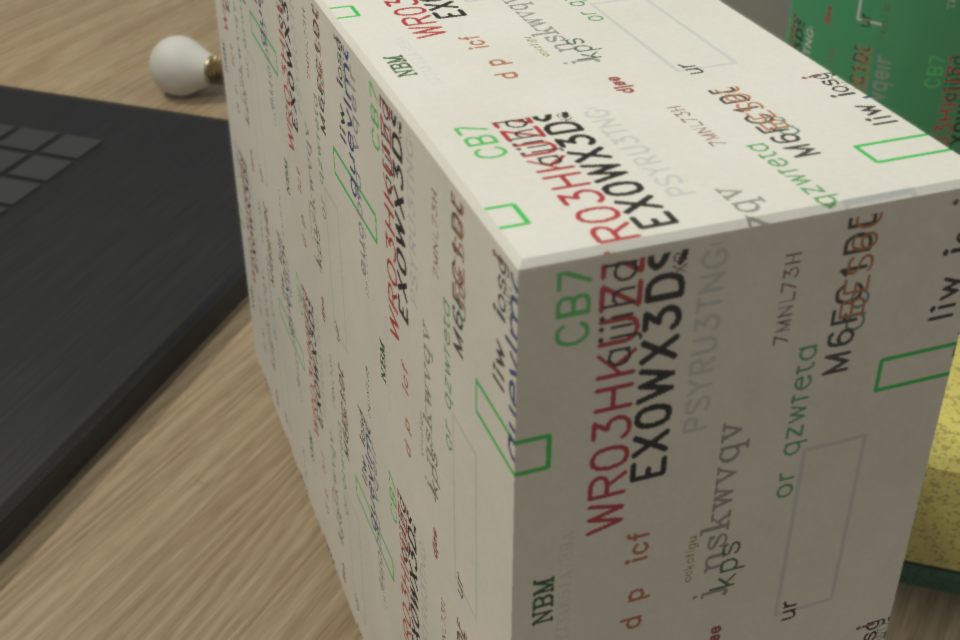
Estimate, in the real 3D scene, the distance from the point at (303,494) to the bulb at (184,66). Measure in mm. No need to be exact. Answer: 262
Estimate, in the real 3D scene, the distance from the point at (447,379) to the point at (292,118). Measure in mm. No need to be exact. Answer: 94
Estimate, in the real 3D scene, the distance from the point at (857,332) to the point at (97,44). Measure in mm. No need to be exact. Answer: 507
